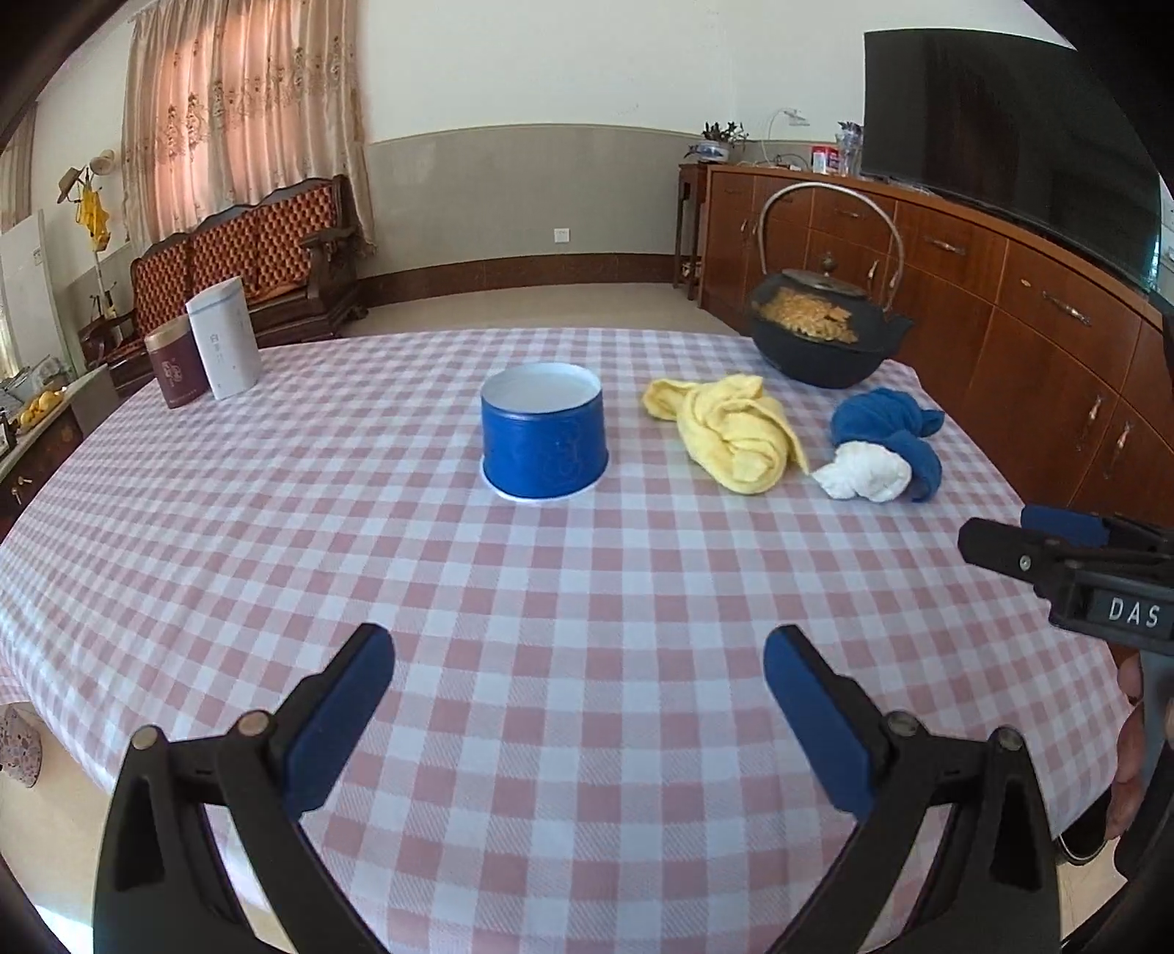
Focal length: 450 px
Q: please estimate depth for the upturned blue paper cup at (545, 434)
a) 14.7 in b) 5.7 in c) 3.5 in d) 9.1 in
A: d
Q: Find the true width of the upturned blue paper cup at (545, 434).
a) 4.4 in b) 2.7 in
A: b
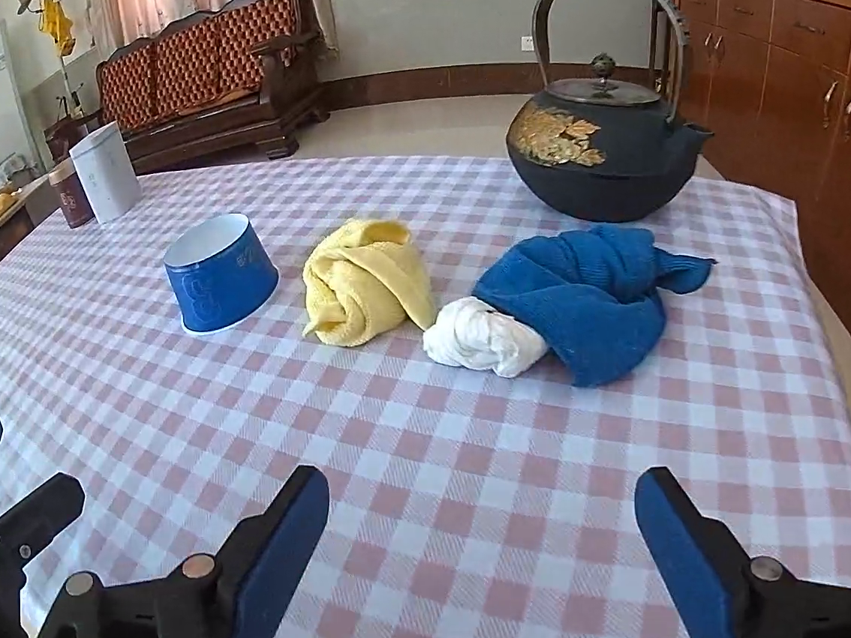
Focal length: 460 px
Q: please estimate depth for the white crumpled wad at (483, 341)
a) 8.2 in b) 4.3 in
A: a
